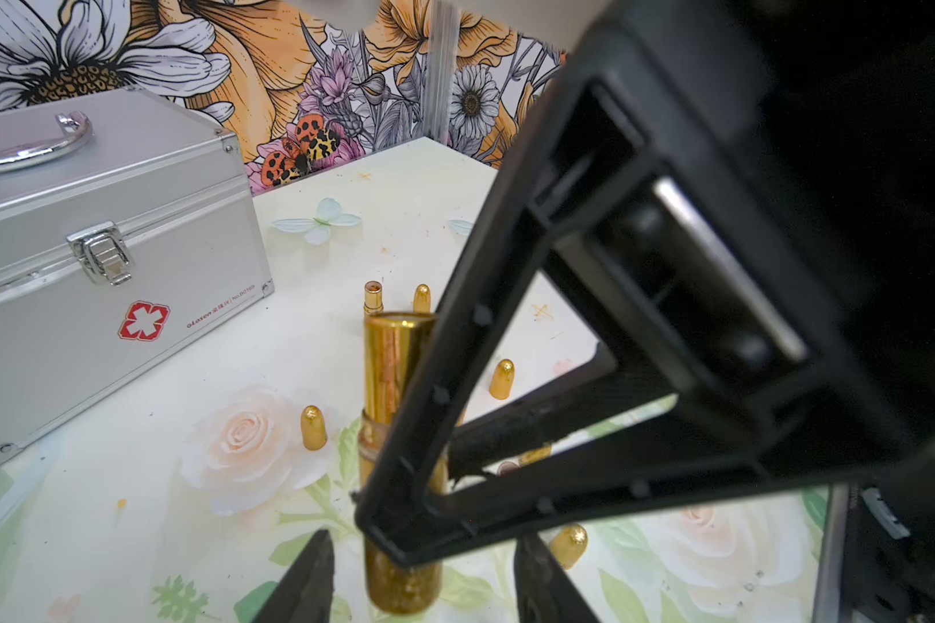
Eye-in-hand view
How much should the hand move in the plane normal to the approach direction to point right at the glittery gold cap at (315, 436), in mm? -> 90 mm left, 122 mm down
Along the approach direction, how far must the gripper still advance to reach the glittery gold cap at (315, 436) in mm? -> Approx. 180 mm
